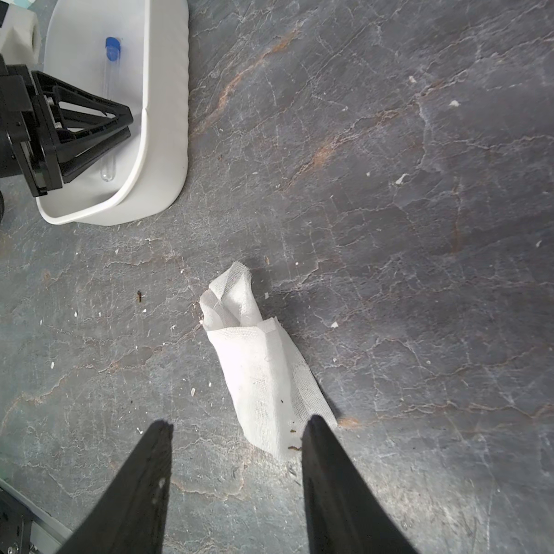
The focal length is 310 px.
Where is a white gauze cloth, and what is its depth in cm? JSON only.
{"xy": [272, 385], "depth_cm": 18.6}
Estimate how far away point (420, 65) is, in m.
0.194
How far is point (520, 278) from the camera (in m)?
0.158
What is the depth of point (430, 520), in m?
0.167
